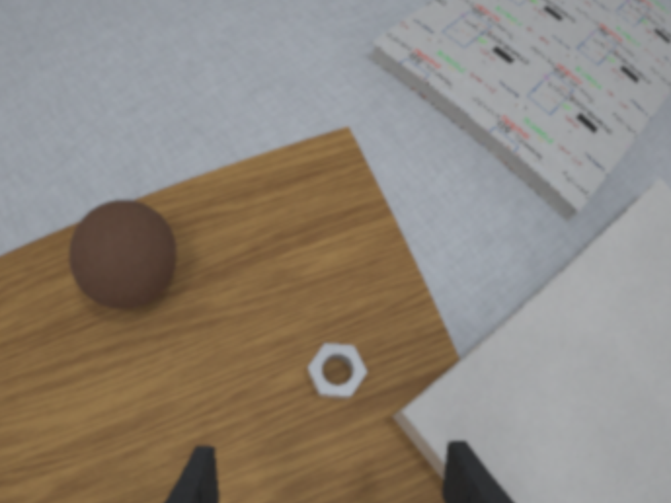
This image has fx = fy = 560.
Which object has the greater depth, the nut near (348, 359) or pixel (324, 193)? pixel (324, 193)
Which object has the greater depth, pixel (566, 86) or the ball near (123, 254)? pixel (566, 86)
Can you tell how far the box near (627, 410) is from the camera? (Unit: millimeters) 262 millimeters
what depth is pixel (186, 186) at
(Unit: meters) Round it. 0.32 meters
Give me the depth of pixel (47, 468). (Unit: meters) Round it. 0.26 meters
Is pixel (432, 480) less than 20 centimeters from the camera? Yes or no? no
